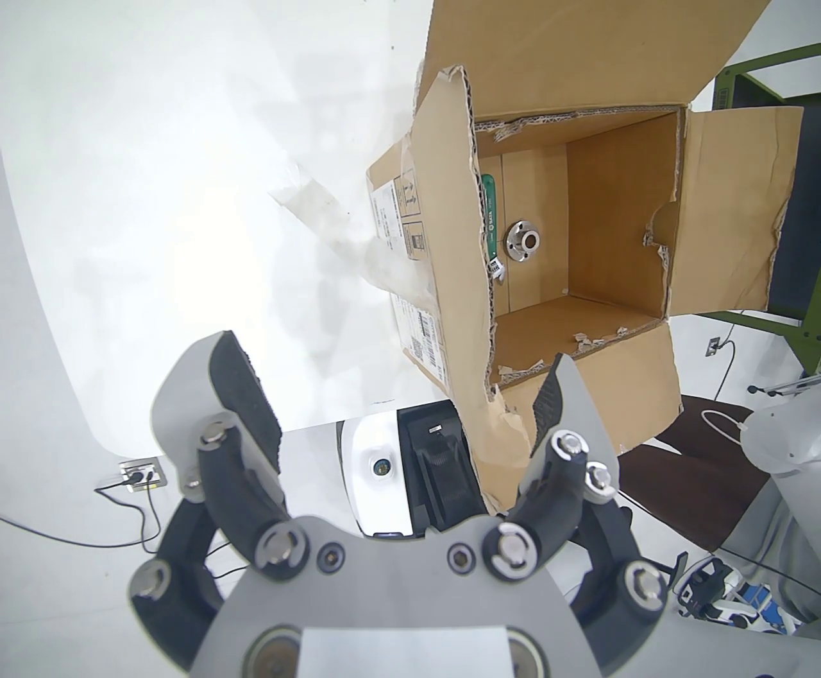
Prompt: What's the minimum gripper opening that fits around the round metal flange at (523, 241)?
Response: Roughly 0.050 m.

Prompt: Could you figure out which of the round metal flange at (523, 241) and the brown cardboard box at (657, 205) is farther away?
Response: The round metal flange lies farther out.

